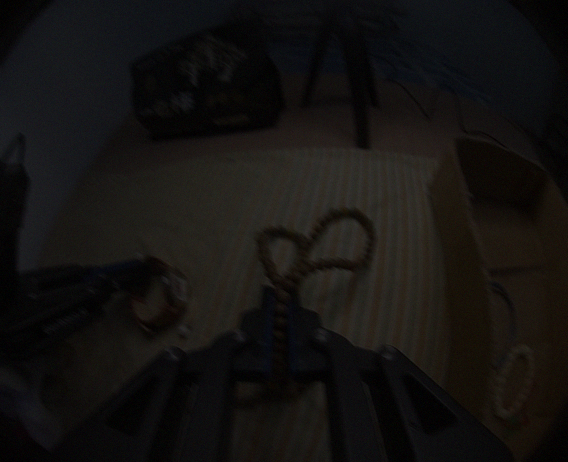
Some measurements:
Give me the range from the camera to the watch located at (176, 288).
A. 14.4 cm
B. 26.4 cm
A
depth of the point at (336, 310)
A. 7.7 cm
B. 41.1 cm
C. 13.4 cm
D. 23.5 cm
C
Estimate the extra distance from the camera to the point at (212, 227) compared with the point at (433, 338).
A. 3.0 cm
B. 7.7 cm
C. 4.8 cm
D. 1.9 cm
B
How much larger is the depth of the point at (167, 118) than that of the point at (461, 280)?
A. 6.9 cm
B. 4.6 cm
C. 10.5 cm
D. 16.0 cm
D
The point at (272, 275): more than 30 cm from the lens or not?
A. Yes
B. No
B
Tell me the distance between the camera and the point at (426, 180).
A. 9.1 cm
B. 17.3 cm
B
